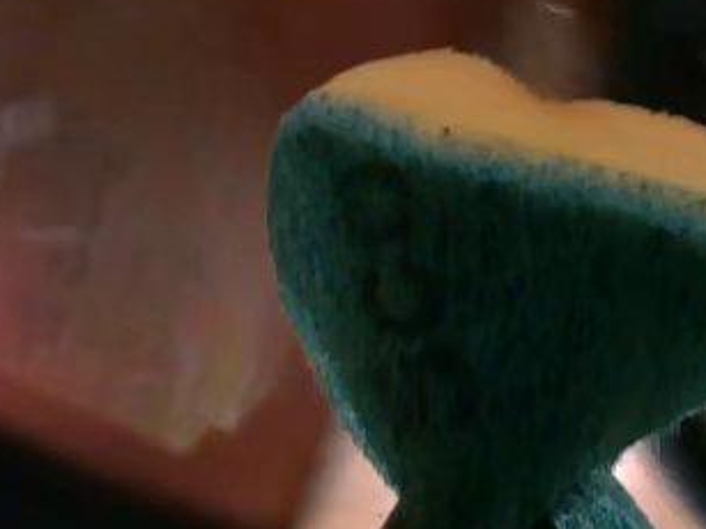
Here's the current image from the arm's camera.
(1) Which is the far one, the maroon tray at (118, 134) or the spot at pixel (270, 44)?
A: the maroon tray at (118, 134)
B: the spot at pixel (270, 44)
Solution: A
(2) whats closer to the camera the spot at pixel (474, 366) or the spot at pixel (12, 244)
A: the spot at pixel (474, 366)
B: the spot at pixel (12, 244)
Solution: A
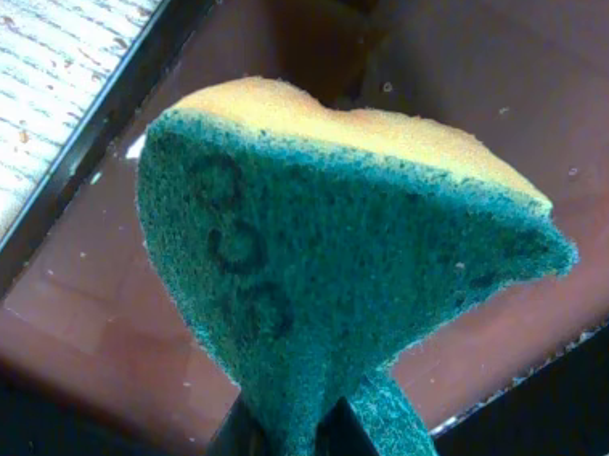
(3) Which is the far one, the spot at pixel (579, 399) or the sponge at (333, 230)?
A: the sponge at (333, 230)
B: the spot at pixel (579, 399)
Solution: B
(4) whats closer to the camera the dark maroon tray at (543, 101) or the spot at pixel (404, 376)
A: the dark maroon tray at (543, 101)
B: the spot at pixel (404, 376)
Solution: A
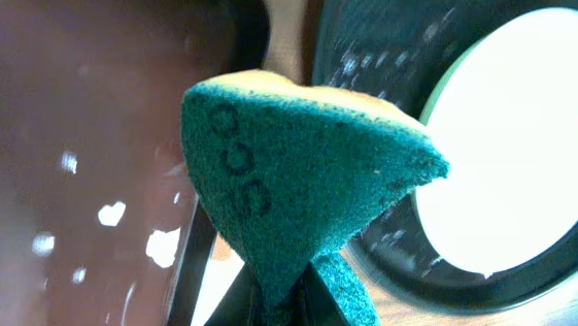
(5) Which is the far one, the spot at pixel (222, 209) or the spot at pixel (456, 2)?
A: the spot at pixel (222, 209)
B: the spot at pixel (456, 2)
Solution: B
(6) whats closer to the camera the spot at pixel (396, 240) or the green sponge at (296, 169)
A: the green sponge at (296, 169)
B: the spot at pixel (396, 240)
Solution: A
